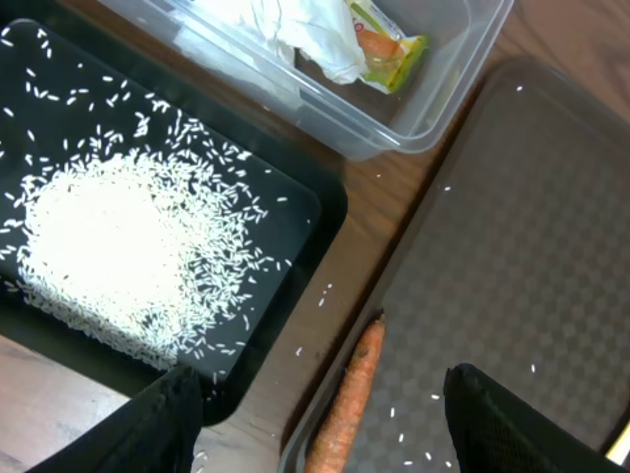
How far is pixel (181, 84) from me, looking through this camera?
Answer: ~29.2 cm
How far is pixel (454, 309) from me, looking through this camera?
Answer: ~34.2 cm
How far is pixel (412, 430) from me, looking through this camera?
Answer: ~33.3 cm
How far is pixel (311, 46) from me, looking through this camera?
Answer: ~29.8 cm
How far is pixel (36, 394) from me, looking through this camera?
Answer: ~28.7 cm
